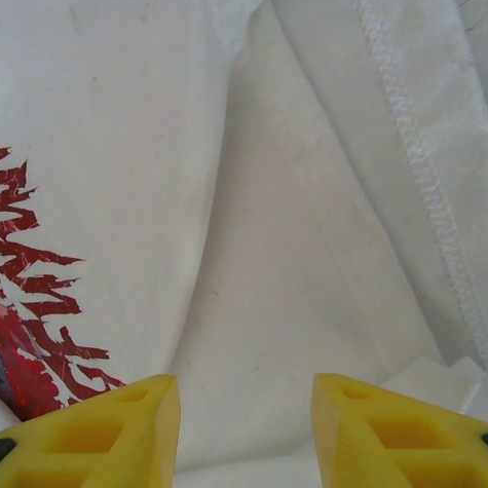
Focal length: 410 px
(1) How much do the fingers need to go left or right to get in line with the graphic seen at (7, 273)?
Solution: 0.134 m left.
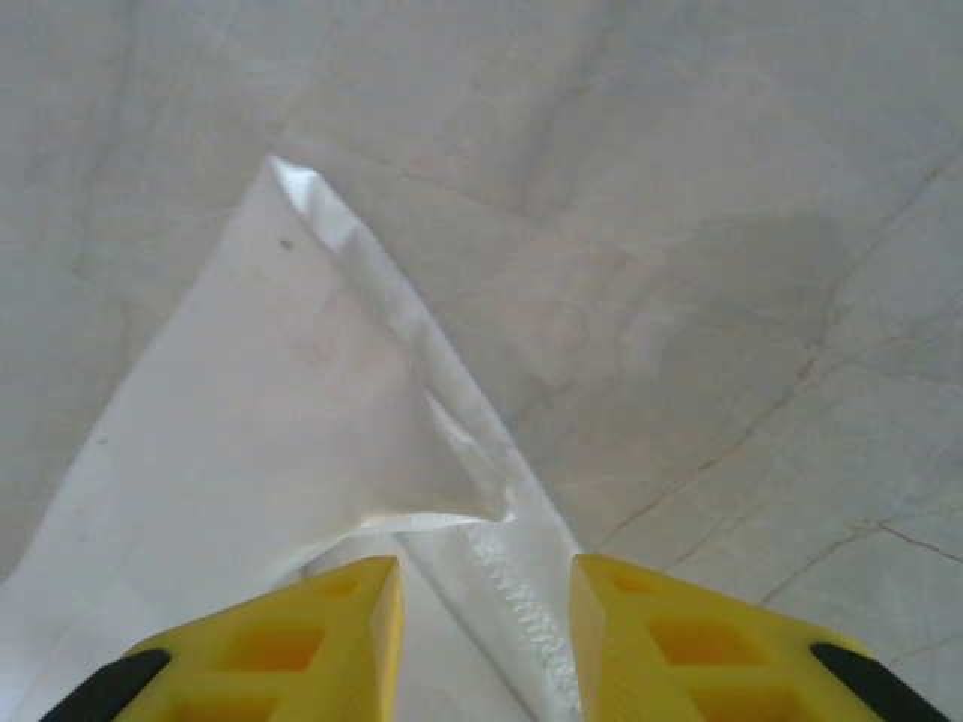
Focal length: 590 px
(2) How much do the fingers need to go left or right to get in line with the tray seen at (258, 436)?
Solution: 0.057 m left.
